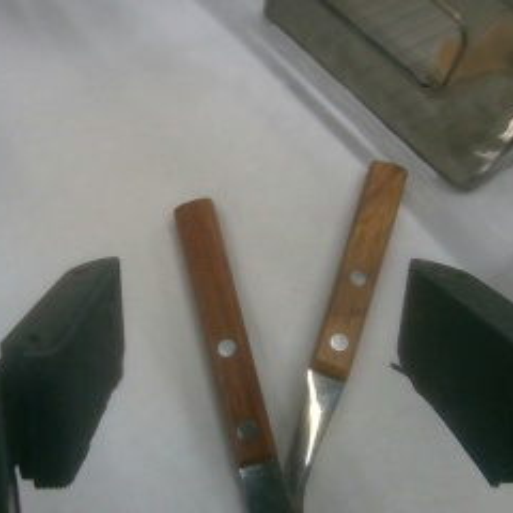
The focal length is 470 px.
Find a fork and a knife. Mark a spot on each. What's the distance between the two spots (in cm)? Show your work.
Fork: pixel (216, 321), depth ~ 16.2 cm
Knife: pixel (355, 278), depth ~ 17.0 cm
Offset in the image plane ~ 5.3 cm
Depth offset = 17.0 - 16.2 = 0.8 cm
Straight-line distance = sqrt(offset in the image plane**2 + depth offset**2) = sqrt(5.3**2 + 0.8**2) = 5.4 cm
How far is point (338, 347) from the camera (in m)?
0.156
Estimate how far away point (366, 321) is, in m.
0.175
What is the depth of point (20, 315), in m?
0.170
